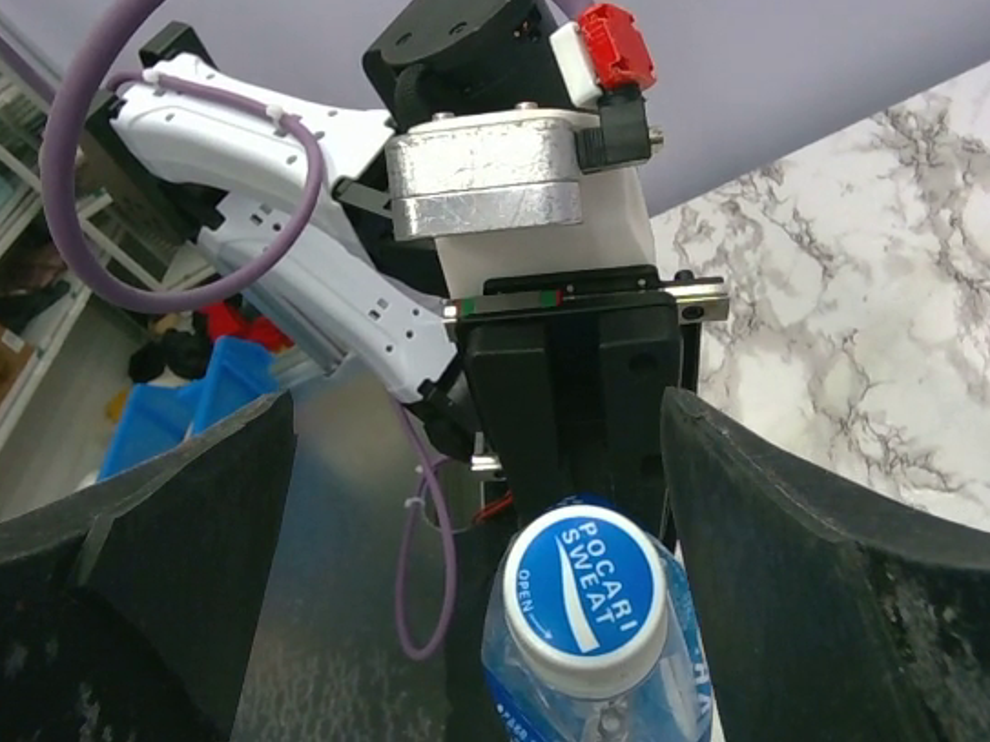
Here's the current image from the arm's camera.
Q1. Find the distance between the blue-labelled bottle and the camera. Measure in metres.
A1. about 0.12 m

